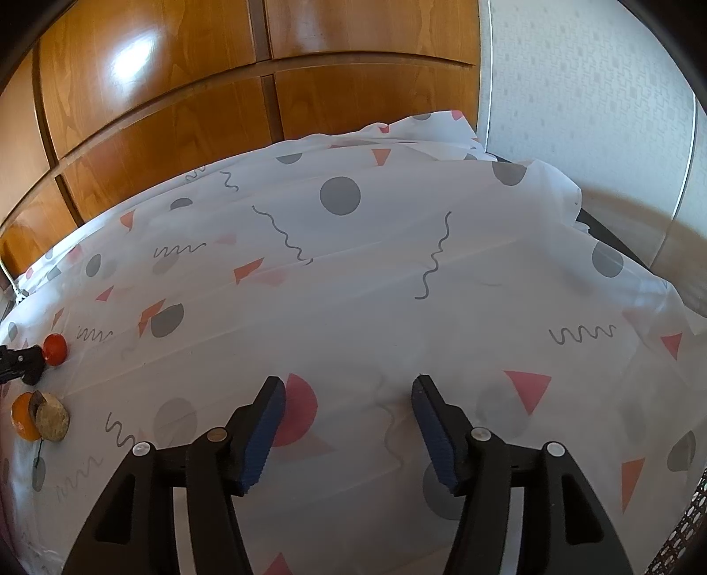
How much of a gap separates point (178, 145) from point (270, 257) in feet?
0.973

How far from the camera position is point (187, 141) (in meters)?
0.294

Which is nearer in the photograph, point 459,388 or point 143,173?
point 459,388

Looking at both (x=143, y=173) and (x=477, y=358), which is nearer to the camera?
(x=477, y=358)

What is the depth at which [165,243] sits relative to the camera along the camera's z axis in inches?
9.16

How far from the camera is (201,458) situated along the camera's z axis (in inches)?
2.41

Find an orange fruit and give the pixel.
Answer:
(22, 419)

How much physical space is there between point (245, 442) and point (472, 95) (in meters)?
0.601

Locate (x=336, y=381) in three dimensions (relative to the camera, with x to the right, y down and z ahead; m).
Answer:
(-0.005, 0.034, 0.126)

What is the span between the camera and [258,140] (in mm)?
338

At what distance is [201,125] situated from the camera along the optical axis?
28.7cm

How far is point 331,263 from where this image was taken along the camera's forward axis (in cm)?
18.4

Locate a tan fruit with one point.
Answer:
(53, 419)

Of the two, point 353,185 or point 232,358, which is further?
point 353,185

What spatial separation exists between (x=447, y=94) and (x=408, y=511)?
1.839 feet

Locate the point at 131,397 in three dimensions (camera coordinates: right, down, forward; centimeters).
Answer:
(-13.2, 5.4, 12.1)

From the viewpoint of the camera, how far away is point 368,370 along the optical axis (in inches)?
5.06

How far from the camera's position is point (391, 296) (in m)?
0.158

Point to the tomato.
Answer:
(55,349)

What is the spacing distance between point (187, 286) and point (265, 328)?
89mm

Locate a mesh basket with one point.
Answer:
(684, 531)
